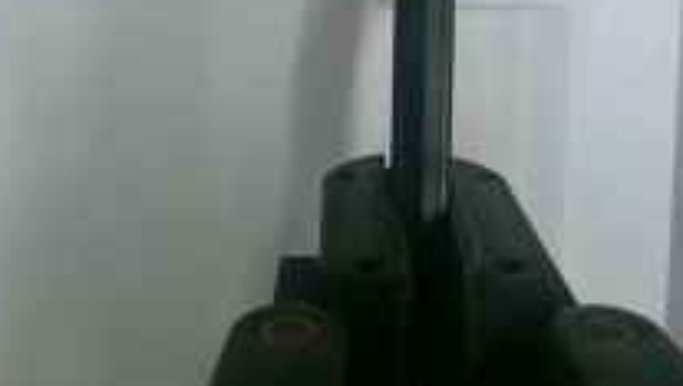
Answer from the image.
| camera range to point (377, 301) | 0.080 m |
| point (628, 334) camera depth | 0.072 m |
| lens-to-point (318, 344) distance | 0.072 m |
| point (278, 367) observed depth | 0.069 m |
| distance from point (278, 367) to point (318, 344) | 0.006 m |
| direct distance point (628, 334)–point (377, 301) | 0.026 m |
